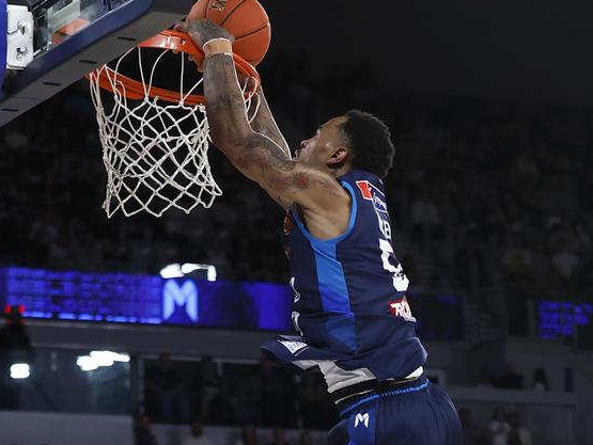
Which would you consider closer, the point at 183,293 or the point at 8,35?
the point at 8,35

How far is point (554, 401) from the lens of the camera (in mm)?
16249

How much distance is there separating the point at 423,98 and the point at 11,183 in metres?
8.11

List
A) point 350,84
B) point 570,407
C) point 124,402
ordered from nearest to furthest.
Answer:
point 124,402 → point 570,407 → point 350,84

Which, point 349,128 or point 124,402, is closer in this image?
point 349,128

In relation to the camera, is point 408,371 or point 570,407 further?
point 570,407

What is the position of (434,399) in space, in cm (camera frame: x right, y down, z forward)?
(47, 60, 439)

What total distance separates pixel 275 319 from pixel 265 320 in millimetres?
119

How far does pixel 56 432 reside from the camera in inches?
507

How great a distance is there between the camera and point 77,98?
17889mm

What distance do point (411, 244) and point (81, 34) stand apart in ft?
46.5

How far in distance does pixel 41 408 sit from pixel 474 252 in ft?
24.0

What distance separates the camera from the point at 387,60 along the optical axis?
831 inches

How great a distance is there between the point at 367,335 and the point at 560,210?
52.6ft

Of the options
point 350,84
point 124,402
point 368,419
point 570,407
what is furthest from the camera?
point 350,84

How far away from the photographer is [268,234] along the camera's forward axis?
16766mm

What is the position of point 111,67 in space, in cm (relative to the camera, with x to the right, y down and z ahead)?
(-78, -65, 546)

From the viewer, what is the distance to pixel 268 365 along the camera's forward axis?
1435 centimetres

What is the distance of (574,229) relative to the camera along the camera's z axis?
63.2 ft

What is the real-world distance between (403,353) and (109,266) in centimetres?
1046

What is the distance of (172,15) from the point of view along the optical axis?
3867mm

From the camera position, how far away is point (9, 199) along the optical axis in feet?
51.3

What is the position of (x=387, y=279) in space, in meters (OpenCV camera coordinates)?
(0.31, 0.20, 4.45)
